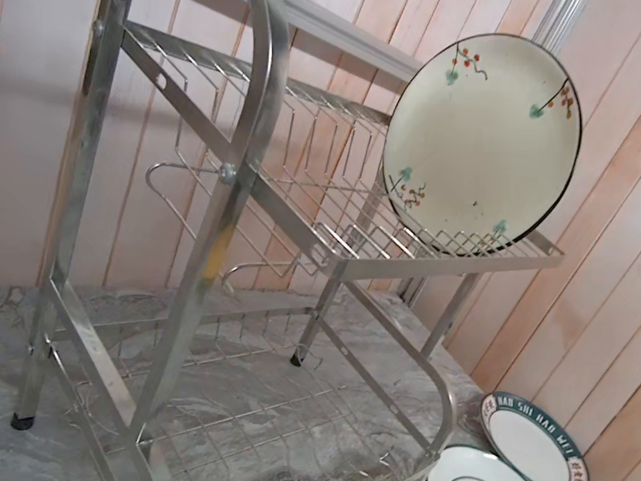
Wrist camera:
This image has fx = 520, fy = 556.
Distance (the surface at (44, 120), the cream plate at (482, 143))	0.443 metres.
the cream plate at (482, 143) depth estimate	0.484 metres.
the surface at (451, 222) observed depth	0.481 metres.
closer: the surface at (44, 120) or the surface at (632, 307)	The surface at (44, 120).
